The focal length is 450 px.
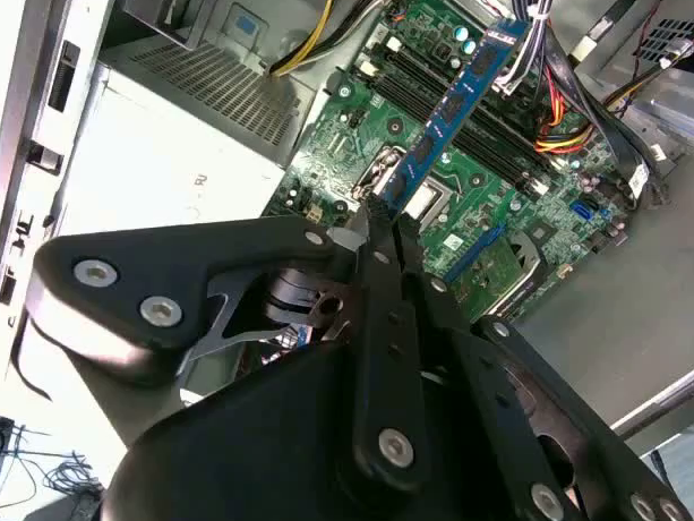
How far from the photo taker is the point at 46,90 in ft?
0.546

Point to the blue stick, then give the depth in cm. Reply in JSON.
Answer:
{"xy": [452, 104], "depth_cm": 15.2}

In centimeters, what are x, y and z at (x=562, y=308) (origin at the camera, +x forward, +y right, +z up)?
(37.0, 17.9, -4.0)

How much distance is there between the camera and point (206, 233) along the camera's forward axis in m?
0.095

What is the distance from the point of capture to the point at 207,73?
22.9 centimetres

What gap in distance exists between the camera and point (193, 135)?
0.184m

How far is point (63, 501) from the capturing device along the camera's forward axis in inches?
76.01

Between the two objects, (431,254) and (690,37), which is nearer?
(690,37)

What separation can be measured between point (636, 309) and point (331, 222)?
230mm

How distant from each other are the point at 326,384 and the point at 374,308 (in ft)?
0.072

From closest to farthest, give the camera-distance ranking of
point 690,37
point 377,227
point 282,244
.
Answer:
point 282,244
point 377,227
point 690,37

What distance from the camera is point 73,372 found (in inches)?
2.66

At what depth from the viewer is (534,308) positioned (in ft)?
1.306

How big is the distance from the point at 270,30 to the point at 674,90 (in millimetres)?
242

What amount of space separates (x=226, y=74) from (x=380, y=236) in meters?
0.160

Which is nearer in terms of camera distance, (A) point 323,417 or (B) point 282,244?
(A) point 323,417

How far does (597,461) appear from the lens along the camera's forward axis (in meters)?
0.086

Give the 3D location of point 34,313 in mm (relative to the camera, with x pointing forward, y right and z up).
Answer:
(69, -48, -8)
